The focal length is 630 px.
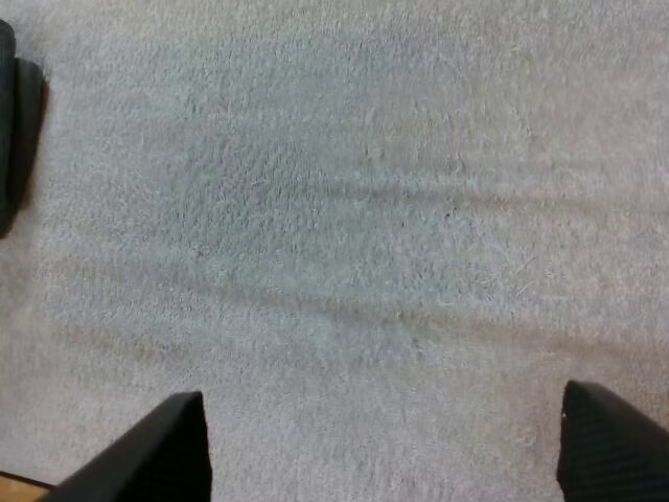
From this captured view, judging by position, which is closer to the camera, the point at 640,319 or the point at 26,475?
the point at 640,319

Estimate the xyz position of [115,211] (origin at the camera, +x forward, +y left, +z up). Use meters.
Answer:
(0.441, 0.156, 0.034)

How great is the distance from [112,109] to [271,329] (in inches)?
8.32

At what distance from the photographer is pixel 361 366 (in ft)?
1.152

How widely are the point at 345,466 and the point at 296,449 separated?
0.030 m

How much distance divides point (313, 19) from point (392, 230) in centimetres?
15.1

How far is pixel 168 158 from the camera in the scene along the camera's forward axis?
43.2 centimetres

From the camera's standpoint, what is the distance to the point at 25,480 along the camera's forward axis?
41.9cm

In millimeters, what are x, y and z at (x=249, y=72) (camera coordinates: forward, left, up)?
(418, 61, 123)

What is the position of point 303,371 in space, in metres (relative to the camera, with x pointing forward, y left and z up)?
(0.363, 0.022, -0.063)

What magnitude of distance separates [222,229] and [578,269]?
0.213 meters

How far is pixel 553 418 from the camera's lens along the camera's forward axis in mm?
309

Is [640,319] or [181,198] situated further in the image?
[181,198]

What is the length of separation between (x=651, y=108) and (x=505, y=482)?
0.656 ft

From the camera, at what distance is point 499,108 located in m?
0.352

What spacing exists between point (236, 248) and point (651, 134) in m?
0.240

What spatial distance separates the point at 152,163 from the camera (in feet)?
1.435

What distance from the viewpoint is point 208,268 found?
0.402m

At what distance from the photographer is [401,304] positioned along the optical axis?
0.350m

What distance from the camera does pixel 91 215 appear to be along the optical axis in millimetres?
448
